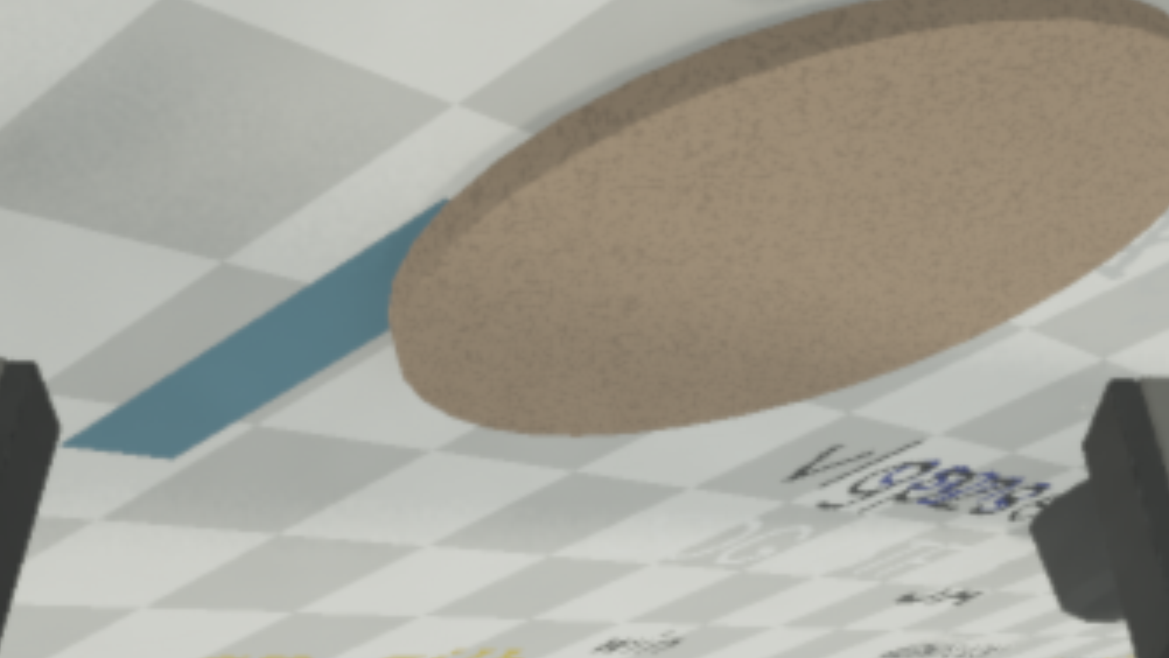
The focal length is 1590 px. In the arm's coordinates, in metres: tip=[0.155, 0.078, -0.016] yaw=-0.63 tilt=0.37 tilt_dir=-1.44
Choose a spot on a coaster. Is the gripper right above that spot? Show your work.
Coaster: pixel (803, 208)
Going straight down, the gripper lands at: (497, 120)
Error right in the picture ≈ 0.030 m
Error up in the picture ≈ -0.023 m
Picture right, in the arm's axes = (cos(yaw), sin(yaw)) = (cos(-0.63), sin(-0.63)) = (0.808, -0.589)
Picture up, in the arm's axes = (-sin(yaw), cos(yaw)) = (0.589, 0.808)
Move = error right × picture right + error up × picture up = 0.030 × (0.808, -0.589) + (-0.023) × (0.589, 0.808) = (0.011, -0.036) m
Goal = tip + move = (0.155, 0.078) + (0.011, -0.036) = (0.166, 0.042) m
Length of the move = √(0.011² + (-0.036)²) = 0.038 m
Lined up (within 0.02 m)? 0.038 ≥ 0.02, so no
